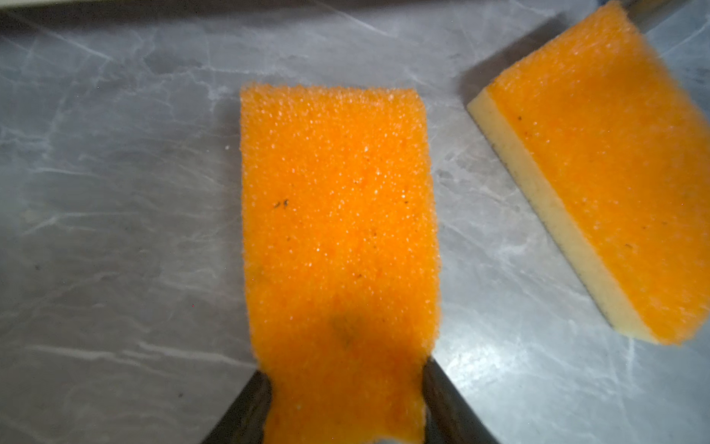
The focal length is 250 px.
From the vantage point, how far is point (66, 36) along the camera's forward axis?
0.109 m

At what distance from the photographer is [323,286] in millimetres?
85

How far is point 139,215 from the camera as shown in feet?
0.341

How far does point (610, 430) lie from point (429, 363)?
0.096 m

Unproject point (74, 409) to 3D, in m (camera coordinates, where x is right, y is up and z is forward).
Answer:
(-0.107, -0.067, 0.095)

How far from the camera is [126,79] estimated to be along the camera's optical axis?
0.357 feet

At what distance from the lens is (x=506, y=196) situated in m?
0.118

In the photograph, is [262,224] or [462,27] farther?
[462,27]

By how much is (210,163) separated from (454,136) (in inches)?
4.33

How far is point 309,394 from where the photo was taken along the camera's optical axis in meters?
0.081

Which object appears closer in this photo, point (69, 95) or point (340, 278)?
point (340, 278)

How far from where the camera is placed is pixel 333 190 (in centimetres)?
8.8

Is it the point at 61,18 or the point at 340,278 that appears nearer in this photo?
the point at 340,278

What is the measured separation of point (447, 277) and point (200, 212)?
0.109 metres

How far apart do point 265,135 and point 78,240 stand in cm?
9.0

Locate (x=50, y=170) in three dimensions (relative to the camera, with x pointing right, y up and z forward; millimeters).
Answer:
(-127, 20, 103)

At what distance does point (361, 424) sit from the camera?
3.23 inches

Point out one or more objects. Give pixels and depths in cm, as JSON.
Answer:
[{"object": "orange-topped sponge", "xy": [337, 210], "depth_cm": 8.8}]
